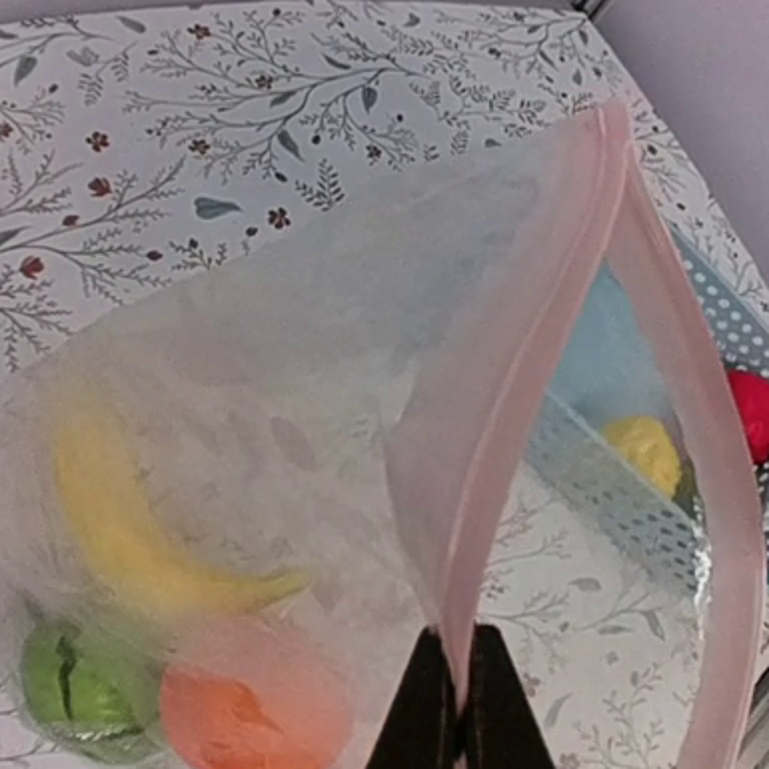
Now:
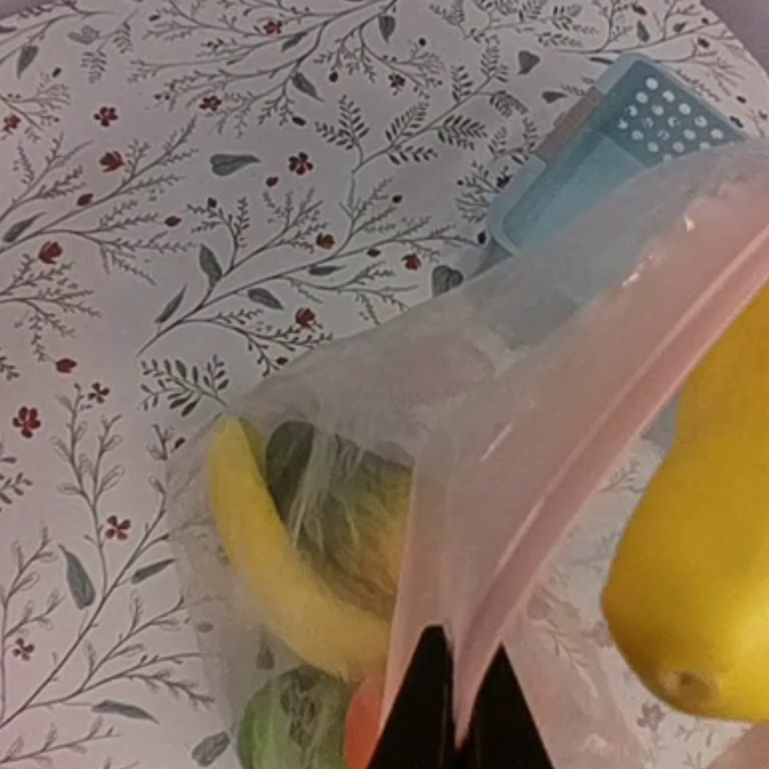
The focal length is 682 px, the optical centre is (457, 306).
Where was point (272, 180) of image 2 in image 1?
[252, 231]
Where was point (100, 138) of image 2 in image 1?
[90, 162]
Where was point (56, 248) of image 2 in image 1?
[38, 264]
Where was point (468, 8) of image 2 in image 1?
[444, 91]
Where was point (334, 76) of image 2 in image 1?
[316, 139]
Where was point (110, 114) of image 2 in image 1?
[102, 141]
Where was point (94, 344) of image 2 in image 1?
[68, 364]
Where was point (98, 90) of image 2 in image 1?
[93, 114]
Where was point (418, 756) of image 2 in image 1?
on the gripper
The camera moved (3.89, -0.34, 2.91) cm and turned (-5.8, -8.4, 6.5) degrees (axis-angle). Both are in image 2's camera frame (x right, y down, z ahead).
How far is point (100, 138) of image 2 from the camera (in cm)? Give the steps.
Match in image 1: (90, 162)
Lens distortion: too large to triangulate
Estimated depth ≈ 40.3 cm
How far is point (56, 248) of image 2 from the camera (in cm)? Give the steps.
Match in image 1: (38, 264)
Lens distortion: too large to triangulate
Estimated depth ≈ 36.5 cm
